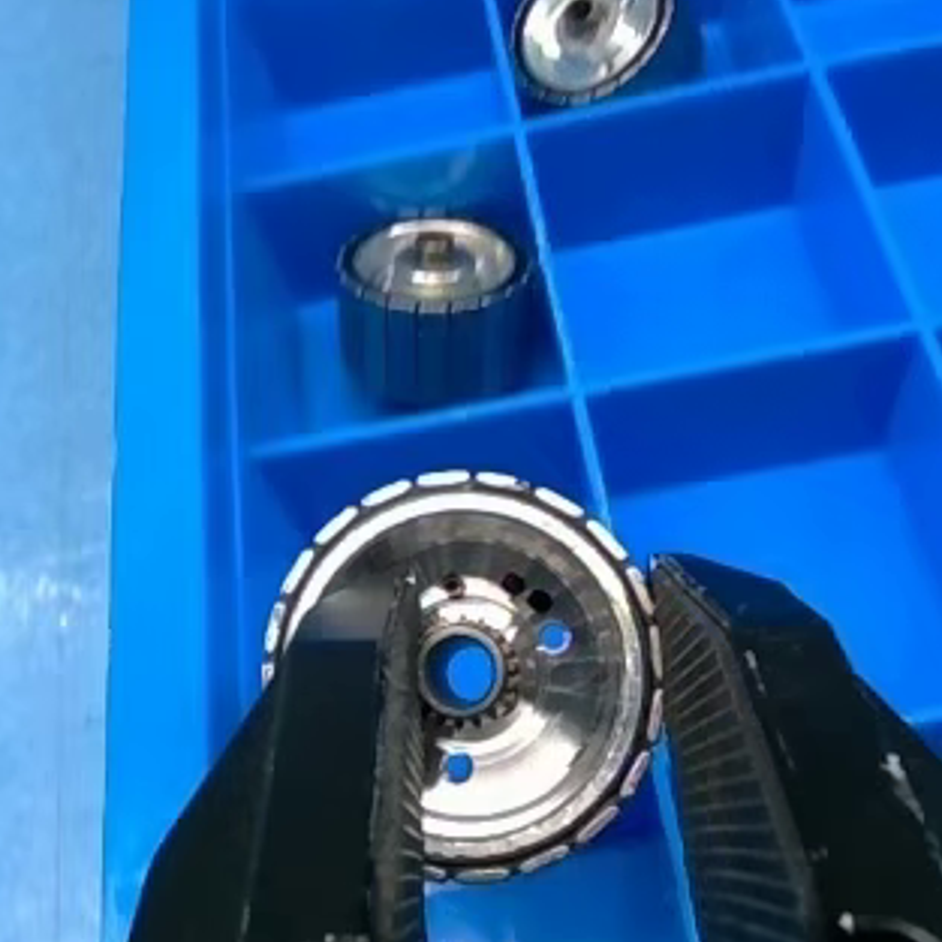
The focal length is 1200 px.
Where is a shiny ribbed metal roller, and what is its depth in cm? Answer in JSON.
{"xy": [534, 612], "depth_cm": 11.6}
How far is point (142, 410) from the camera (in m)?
0.167
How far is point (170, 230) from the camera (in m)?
0.185
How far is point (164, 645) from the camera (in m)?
0.144
